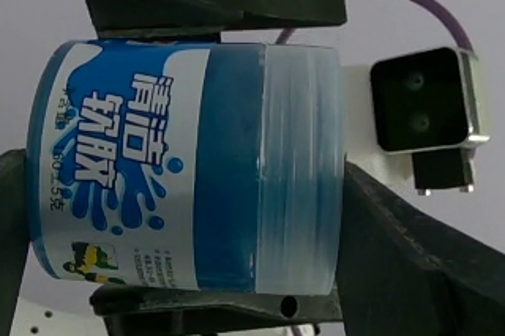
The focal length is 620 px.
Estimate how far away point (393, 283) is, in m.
0.095
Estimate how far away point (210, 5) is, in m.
0.208
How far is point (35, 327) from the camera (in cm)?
51.2
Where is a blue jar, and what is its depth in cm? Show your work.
Position in the image: (185, 164)
Edge pixels: (179, 287), (190, 43)
Size in the image = √((190 - 179)² + (287 - 43)²) = 244 px
Real size ≈ 5.7 cm
Distance = focal length × real size / size in the image = 620 × 5.7 / 244 = 14.5 cm
